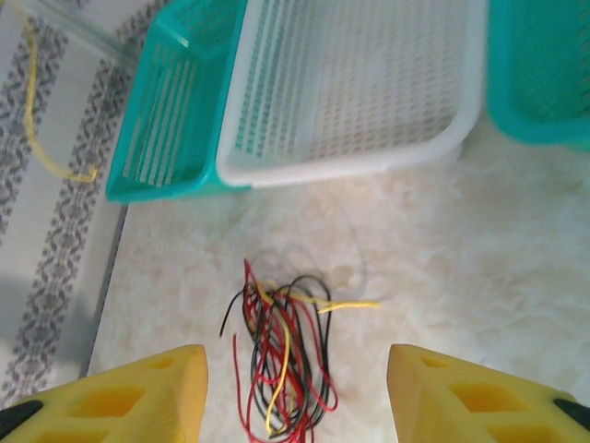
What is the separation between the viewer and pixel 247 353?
43.8 centimetres

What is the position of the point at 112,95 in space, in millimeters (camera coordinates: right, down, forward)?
(-401, -285, 791)

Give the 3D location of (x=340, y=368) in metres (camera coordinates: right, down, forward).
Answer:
(0.045, 0.142, 0.358)

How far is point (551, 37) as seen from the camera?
0.962 ft

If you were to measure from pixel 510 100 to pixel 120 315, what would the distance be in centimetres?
65.9

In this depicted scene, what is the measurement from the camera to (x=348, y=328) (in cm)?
36.5

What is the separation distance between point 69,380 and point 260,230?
548 millimetres

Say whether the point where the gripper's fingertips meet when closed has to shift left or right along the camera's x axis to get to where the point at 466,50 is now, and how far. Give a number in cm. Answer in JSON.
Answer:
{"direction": "right", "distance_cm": 11.8}

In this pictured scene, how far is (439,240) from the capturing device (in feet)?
1.09

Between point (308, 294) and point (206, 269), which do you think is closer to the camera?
point (308, 294)

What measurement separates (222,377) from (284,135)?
311 millimetres

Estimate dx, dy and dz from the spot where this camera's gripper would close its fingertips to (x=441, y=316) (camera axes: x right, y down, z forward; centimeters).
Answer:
(12.6, 4.3, 22.0)

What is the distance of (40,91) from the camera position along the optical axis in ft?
2.24

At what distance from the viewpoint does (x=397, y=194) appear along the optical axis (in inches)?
14.51

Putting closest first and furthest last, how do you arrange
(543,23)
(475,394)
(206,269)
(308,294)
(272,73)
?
1. (475,394)
2. (543,23)
3. (308,294)
4. (272,73)
5. (206,269)

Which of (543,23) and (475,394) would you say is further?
(543,23)

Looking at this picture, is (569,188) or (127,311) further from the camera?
(127,311)

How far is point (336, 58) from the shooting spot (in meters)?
0.46

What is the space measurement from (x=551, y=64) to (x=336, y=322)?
0.29 meters

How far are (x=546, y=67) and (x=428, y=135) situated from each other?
0.11m

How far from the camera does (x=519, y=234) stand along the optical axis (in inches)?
11.49

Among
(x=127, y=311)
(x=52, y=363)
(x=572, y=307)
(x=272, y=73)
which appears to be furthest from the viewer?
(x=52, y=363)

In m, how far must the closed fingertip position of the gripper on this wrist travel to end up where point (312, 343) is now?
0.31

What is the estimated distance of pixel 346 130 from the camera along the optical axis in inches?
16.61

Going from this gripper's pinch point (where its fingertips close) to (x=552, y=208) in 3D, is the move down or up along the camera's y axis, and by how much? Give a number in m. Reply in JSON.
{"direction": "up", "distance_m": 0.049}

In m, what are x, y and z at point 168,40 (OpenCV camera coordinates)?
(-0.224, -0.326, 0.633)

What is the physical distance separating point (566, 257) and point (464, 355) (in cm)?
10.8
